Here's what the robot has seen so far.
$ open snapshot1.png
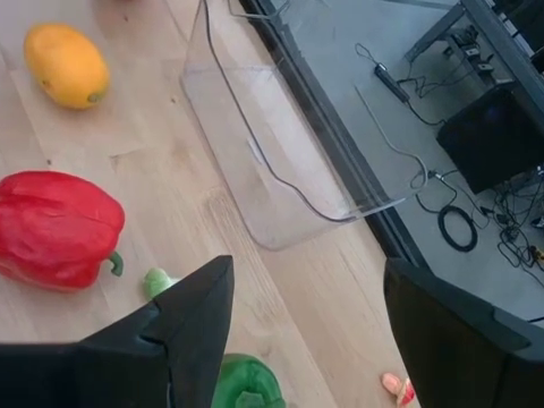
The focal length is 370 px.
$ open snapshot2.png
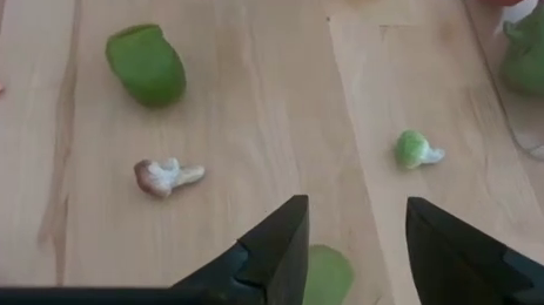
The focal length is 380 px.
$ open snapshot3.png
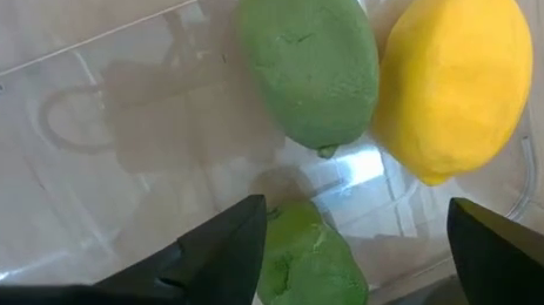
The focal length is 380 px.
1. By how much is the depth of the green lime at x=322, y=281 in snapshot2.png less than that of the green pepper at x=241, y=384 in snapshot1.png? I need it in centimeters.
3.3
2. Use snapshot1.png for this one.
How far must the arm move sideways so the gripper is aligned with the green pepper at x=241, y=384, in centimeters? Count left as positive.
+3.5
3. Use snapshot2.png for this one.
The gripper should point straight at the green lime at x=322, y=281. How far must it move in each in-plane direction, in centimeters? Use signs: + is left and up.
(+1.3, -8.4)
